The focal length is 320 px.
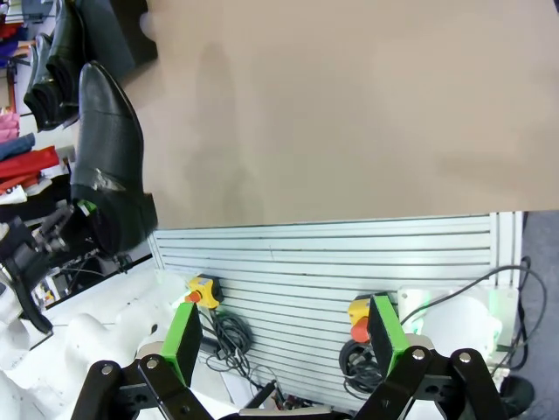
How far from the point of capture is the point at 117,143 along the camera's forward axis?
352 millimetres

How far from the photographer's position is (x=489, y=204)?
337 millimetres

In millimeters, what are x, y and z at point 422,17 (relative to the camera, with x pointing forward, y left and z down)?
(303, -174, -242)

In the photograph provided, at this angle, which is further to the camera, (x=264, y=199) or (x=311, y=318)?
(x=311, y=318)

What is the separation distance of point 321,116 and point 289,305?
50.2 centimetres

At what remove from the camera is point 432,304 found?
20.39 inches

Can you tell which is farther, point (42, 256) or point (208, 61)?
point (208, 61)

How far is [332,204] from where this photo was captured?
1.510 feet

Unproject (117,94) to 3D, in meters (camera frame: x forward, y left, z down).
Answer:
(0.340, 0.202, -0.152)

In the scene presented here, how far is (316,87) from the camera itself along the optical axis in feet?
1.349

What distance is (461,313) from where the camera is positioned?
0.489 meters

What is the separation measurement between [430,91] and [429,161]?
3.46 inches

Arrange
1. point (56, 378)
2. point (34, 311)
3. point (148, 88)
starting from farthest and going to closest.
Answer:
point (56, 378) > point (148, 88) > point (34, 311)

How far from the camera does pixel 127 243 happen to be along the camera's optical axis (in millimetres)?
401

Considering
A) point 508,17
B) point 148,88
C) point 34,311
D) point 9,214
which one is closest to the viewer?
point 508,17

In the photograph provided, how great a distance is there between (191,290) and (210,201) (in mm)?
391

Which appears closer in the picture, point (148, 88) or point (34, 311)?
point (34, 311)

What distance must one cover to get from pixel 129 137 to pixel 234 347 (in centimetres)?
74.7

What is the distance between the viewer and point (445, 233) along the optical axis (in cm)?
50.7

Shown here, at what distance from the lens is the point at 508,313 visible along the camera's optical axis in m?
0.460

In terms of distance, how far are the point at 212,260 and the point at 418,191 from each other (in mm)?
632

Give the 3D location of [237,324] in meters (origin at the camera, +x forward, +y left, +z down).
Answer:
(0.887, 0.124, 0.314)

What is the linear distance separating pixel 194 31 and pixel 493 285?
0.707 m
